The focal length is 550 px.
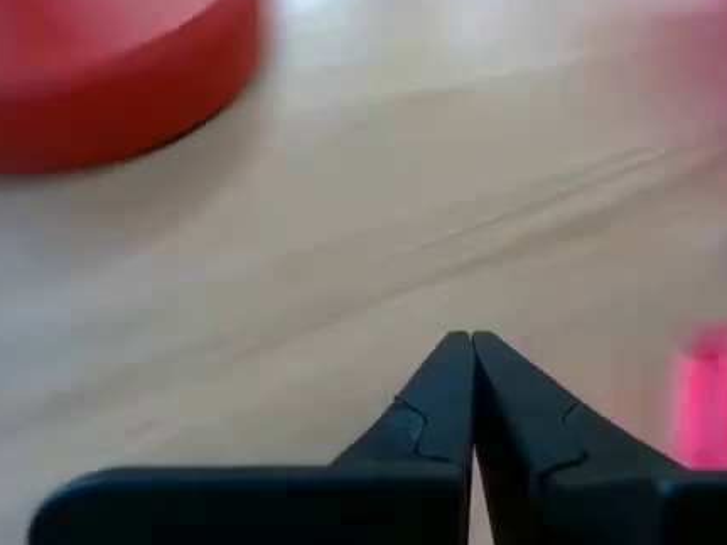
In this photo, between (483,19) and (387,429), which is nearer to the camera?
(387,429)

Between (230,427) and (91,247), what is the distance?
2.33 inches

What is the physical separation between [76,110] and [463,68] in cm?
13.0

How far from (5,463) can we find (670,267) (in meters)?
0.188

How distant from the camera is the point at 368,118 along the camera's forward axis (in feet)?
0.601

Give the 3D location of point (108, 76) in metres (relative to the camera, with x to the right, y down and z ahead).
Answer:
(-0.064, -0.050, 0.145)

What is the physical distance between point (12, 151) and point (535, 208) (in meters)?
0.146

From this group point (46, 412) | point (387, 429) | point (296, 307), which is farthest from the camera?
point (296, 307)

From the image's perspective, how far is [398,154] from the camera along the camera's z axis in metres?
0.177

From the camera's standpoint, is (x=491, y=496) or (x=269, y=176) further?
(x=269, y=176)

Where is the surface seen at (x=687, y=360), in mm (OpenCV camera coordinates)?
(99, 27, 156)

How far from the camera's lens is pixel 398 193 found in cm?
17.0

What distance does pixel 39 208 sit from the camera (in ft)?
0.490

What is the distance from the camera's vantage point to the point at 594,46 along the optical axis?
22.5 cm

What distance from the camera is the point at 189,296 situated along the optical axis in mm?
144

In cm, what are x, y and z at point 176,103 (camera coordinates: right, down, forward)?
(-5.2, -4.8, 15.9)

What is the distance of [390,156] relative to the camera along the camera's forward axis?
17.7 cm

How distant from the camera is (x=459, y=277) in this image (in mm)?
159

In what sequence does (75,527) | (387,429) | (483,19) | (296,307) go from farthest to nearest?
(483,19), (296,307), (387,429), (75,527)

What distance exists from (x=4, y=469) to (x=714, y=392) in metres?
0.181

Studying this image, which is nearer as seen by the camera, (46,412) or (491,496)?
(491,496)

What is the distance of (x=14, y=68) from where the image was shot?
13.6 centimetres

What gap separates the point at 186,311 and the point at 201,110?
2.47 inches
